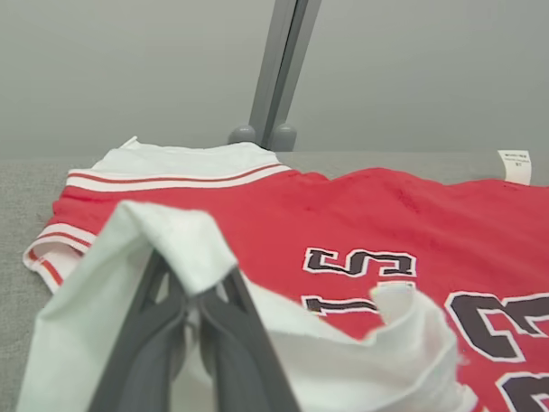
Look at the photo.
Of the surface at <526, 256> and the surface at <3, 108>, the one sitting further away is the surface at <3, 108>.
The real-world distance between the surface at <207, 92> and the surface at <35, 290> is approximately 46.6 centimeters.
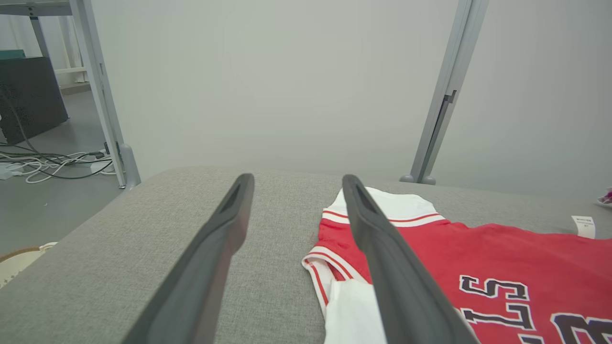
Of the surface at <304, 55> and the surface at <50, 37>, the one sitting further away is the surface at <50, 37>.
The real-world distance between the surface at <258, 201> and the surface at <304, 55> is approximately 45.8 centimeters.
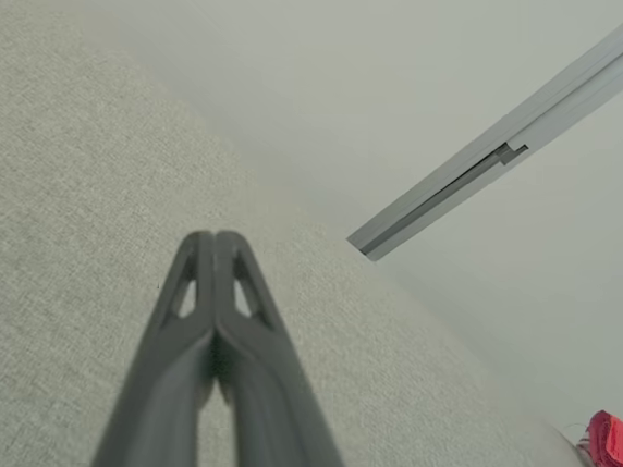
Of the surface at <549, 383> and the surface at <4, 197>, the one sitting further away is the surface at <549, 383>.
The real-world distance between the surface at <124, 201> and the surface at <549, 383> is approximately 87.0 centimeters.
